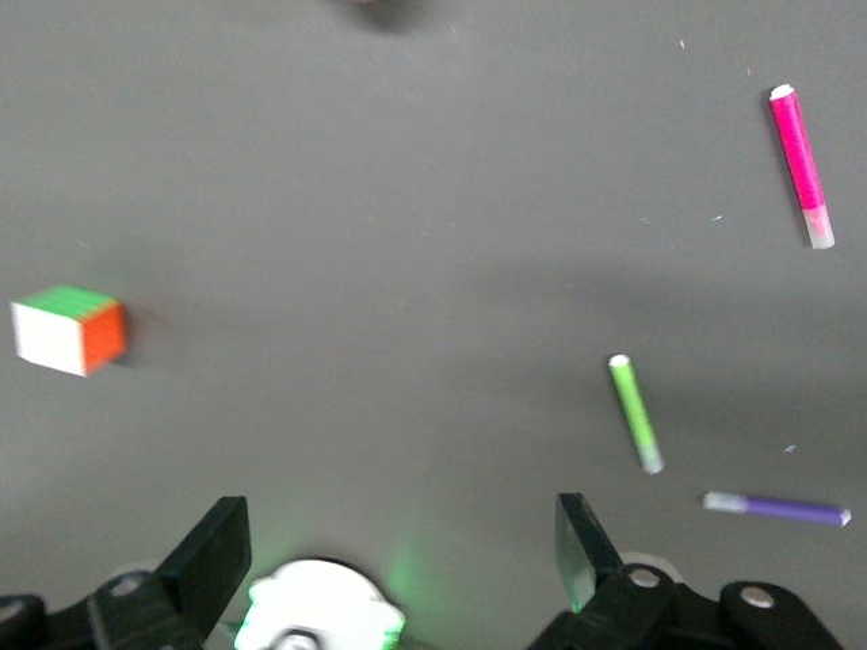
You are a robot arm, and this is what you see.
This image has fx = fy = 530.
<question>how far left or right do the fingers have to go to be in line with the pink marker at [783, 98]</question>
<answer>right by 26.6 centimetres</answer>
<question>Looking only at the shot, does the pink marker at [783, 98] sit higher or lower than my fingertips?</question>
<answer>higher</answer>
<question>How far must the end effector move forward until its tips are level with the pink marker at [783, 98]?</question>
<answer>approx. 24.1 centimetres</answer>
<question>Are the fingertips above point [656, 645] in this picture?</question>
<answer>yes</answer>
